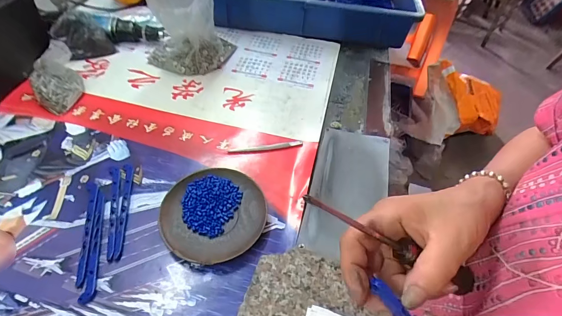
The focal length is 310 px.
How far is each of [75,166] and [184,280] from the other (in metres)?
0.211

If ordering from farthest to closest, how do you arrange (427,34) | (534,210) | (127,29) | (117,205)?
1. (427,34)
2. (127,29)
3. (117,205)
4. (534,210)

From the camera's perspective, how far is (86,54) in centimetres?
52.7

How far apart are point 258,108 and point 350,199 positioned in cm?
20.0

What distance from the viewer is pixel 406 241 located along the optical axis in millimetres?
235

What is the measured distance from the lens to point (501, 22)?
2139mm

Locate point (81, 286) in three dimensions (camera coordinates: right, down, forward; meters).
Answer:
(-0.193, 0.124, 0.304)

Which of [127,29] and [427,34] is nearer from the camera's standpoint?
[127,29]

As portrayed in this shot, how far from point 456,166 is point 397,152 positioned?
31.0 cm

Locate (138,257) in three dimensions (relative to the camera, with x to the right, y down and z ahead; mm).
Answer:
(-148, 104, 326)

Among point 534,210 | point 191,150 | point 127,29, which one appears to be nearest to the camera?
point 534,210

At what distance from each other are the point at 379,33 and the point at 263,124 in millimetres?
316

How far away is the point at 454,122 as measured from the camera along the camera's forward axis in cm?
132.5

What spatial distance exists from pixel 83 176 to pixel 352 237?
1.107 feet

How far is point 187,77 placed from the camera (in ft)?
1.713

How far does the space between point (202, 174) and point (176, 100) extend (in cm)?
16.9

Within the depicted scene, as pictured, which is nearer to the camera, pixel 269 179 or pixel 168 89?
pixel 269 179

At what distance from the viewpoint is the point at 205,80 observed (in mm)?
521

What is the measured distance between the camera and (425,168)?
1277 mm

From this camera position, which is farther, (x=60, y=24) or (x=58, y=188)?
(x=60, y=24)

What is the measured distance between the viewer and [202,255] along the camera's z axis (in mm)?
319

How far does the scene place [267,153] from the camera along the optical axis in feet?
1.410

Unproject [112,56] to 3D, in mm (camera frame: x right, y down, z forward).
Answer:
(-291, -175, 542)
